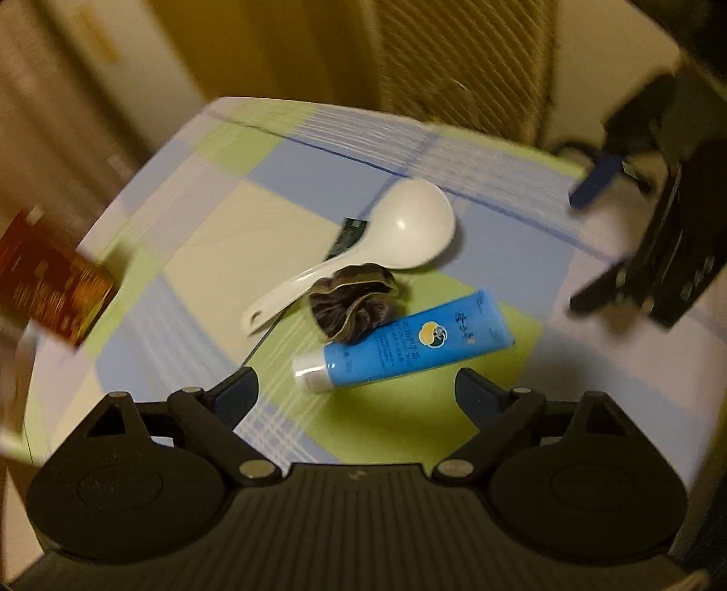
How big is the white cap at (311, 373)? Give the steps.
Actual span: about 2.7 cm
Edge pixels: (305, 352), (317, 393)
Span in the image = sqrt((317 - 305)^2 + (393 - 352)^2) = 43 px
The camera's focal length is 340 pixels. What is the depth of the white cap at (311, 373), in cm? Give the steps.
Depth = focal length * actual span / span in the image = 340 * 2.7 / 43 = 21.3 cm
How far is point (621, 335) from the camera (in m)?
0.175
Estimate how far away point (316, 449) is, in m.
0.200
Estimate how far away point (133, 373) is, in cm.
27.5
